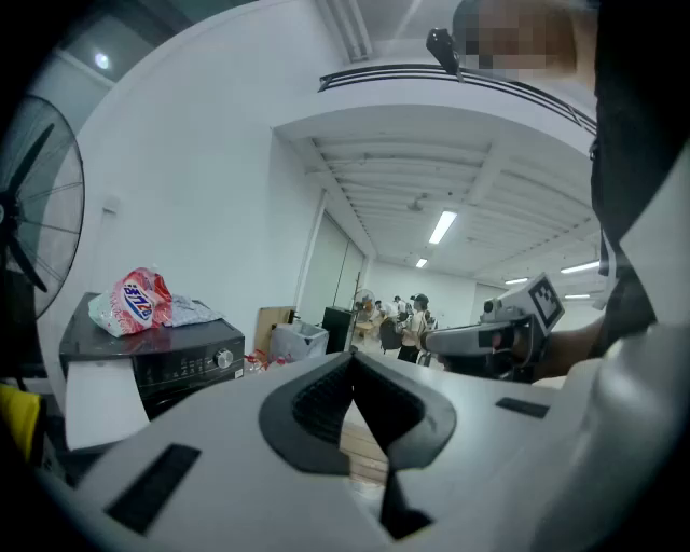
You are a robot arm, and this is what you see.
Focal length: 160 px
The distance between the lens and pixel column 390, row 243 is 4.0 m.
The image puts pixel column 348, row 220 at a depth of 3.1 m.
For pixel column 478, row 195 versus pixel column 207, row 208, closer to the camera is pixel column 207, row 208.
